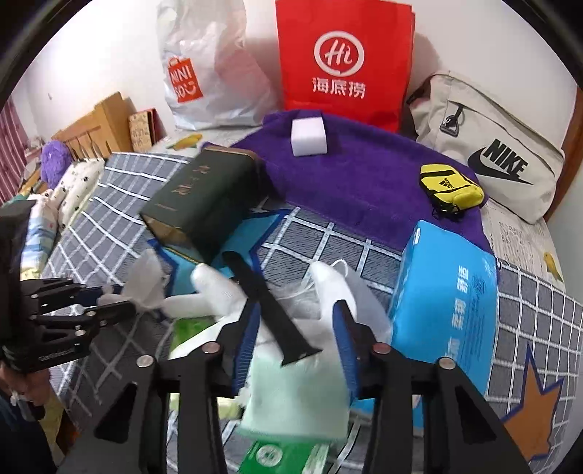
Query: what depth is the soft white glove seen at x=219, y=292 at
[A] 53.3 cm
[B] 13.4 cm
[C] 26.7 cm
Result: B
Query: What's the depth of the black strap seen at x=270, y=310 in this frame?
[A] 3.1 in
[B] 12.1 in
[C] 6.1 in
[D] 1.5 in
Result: C
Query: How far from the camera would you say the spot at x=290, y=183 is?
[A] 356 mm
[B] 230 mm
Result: B
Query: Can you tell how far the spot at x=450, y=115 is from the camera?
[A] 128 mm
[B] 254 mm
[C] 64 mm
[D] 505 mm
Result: B
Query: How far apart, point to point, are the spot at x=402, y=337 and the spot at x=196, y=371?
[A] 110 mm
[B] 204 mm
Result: A
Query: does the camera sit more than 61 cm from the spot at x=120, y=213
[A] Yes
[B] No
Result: B
